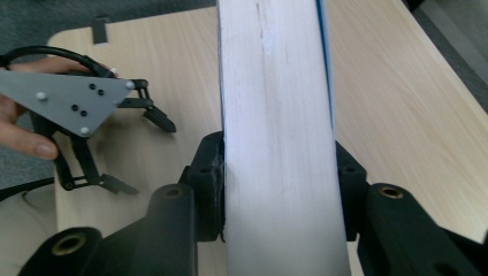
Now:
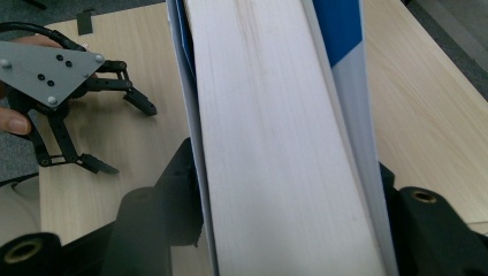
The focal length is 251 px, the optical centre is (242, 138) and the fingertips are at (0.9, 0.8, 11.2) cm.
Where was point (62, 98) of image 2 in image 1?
[94, 128]
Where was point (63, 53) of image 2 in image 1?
[96, 82]
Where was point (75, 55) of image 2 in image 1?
[107, 83]
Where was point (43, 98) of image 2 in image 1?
[76, 129]
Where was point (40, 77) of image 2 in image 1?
[74, 108]
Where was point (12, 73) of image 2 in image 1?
[47, 105]
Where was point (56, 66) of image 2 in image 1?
[89, 95]
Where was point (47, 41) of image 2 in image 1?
[75, 65]
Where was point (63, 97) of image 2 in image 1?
[95, 126]
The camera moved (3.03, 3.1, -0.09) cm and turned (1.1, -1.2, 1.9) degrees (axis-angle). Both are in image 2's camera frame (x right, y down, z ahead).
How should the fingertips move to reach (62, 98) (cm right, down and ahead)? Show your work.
In image 1: (94, 128)
Lens distortion: small
With the camera's turn undone = (94, 128) rotated by (-1.1, 1.2, -1.9) degrees = (101, 138)
Shift in y = 138 - 98 = 40 px
Pixels from centre = 138 - 138 = 0 px
Depth = (focal length * move down - pixels from centre * move ahead) / shift = (251 * 3.1 - 0 * (-0.09)) / 40 = (778.1 - 0) / 40 = 778.1 / 40 = 19.5 cm
Right of the camera ≈ -14.2 cm
Down from the camera ≈ -3.2 cm
From the fingertips = (right, down, depth) - fingertips = (-14.2, -3.2, 19.5) - (0.9, 0.8, 11.2) = (-15.1, -4.0, 8.3) cm
If I closed now, would that point be between the fingertips? no
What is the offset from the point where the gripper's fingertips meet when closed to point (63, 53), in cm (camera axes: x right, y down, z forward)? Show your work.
In image 1: (96, 82)
Lens distortion: small
With the camera's turn undone = (96, 82) rotated by (-1.1, 1.2, -1.9) degrees = (102, 92)
Shift in x = 102 - 63 = 39 px
Pixels from centre = 102 - 242 = -140 px
Depth = (focal length * move right - pixels from centre * move ahead) / shift = (251 * 3.03 - (-140) * (-0.09)) / 39 = (760.53 - 12.6) / 39 = 747.93 / 39 = 19.2 cm
Right of the camera ≈ -13.9 cm
Down from the camera ≈ -6.6 cm
From the fingertips = (right, down, depth) - fingertips = (-13.9, -6.6, 19.2) - (0.9, 0.8, 11.2) = (-14.8, -7.4, 8.0) cm
If I closed now, would that point be between the fingertips? no
